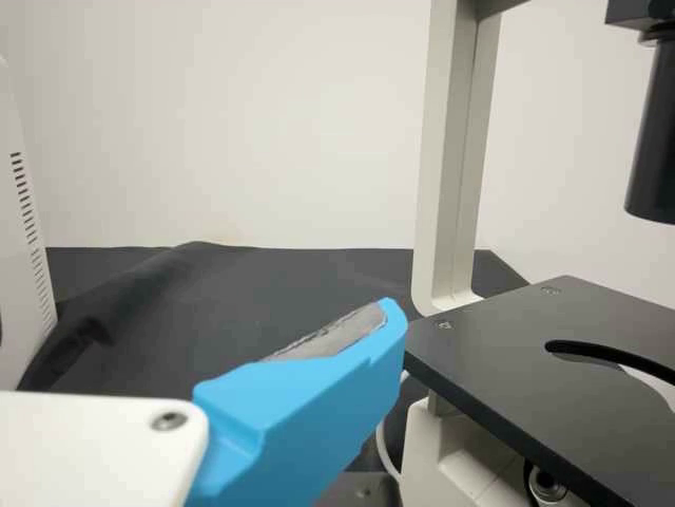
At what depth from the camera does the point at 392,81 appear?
0.886 meters

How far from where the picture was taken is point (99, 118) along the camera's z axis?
96.6cm

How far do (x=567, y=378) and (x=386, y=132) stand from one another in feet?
2.465

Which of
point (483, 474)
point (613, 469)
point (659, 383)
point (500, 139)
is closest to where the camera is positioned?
point (613, 469)

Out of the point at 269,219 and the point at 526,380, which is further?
the point at 269,219

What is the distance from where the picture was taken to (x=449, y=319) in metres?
0.285

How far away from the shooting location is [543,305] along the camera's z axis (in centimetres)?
30.9

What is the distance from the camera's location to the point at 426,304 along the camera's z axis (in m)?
0.331

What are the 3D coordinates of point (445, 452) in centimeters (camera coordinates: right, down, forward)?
(7.6, 14.2, 32.9)

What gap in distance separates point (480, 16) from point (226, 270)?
76.8 centimetres

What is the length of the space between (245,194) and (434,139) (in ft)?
2.439

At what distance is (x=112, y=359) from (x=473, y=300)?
53.0cm

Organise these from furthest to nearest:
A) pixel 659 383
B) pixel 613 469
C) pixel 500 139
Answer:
1. pixel 500 139
2. pixel 659 383
3. pixel 613 469

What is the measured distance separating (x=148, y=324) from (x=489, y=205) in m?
0.680

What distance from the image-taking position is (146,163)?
0.989 m

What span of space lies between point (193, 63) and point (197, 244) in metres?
0.390

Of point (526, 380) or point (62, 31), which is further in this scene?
point (62, 31)

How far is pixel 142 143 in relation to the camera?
0.975 meters

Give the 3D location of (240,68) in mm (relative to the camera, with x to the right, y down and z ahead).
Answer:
(-189, -358, 899)

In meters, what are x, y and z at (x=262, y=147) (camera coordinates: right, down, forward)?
(-0.157, -0.217, 0.948)

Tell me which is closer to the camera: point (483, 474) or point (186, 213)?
point (483, 474)

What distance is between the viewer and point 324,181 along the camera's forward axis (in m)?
0.960

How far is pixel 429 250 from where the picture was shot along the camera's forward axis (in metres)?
0.319
